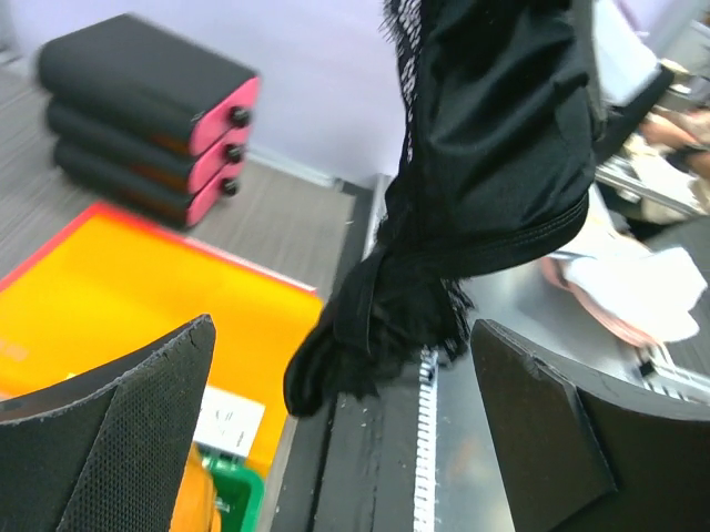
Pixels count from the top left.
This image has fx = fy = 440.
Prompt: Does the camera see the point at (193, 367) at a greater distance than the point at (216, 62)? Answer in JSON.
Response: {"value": false}

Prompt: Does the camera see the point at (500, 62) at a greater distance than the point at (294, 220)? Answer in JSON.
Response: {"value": false}

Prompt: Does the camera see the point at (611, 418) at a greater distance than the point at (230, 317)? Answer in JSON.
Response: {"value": false}

